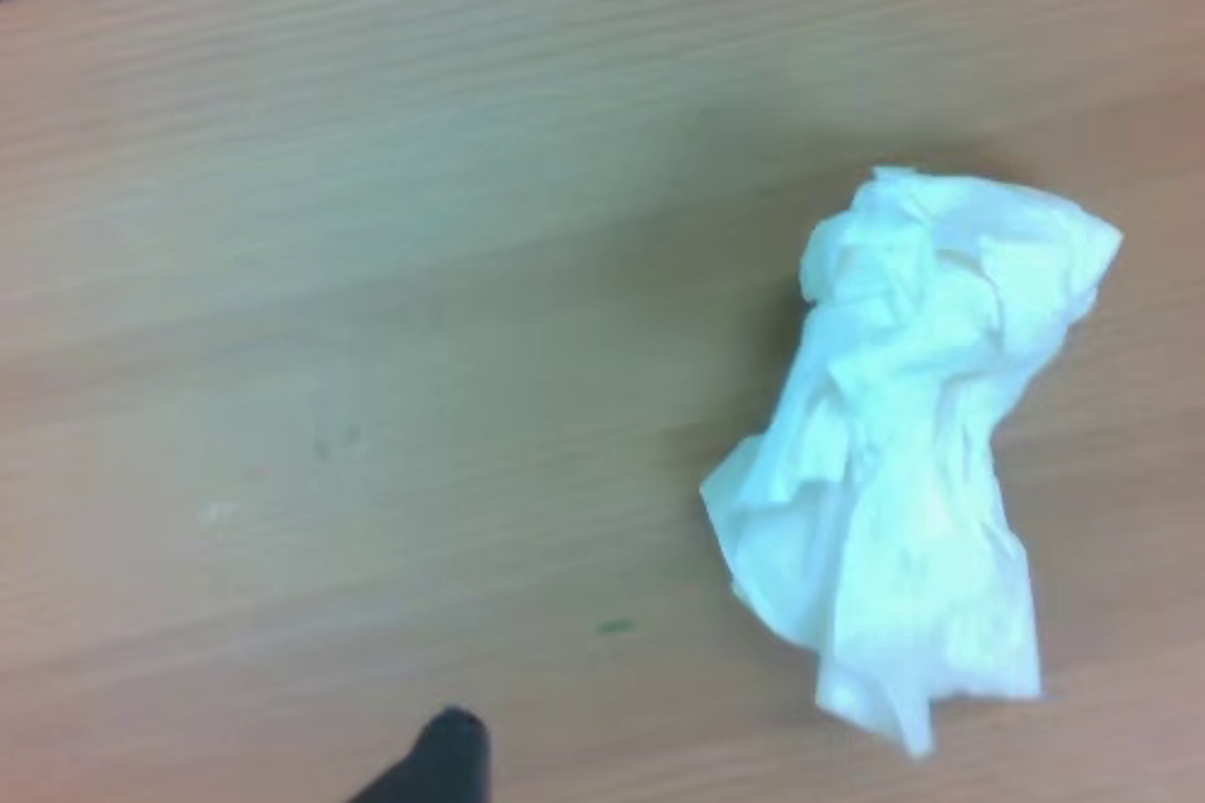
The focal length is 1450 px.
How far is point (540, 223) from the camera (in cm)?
26.4
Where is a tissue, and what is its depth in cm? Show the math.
Pixel: (869, 545)
Endpoints: (848, 718), (943, 178)
Size in the image = sqrt((943 - 848)^2 + (718 - 178)^2) = 548 px
True size ≈ 9.0 cm
Distance = focal length * true size / size in the image = 1450 * 9.0 / 548 = 23.8 cm
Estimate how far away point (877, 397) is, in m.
0.234
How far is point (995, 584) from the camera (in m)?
0.236
